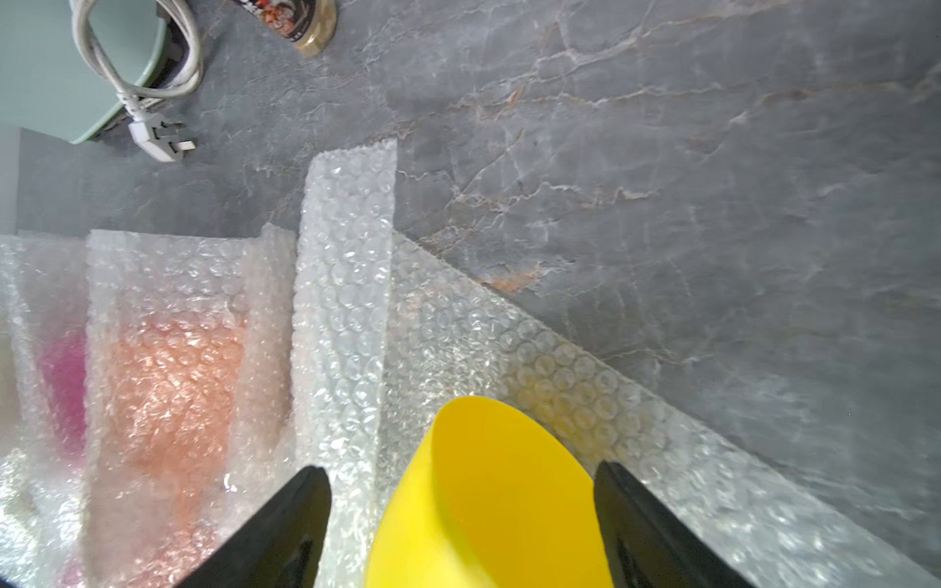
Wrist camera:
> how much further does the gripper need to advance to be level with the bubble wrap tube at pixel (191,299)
10.6 centimeters
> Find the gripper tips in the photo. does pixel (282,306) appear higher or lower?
higher
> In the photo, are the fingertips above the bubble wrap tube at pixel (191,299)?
no
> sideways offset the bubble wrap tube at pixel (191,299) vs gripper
left by 15.9 centimeters
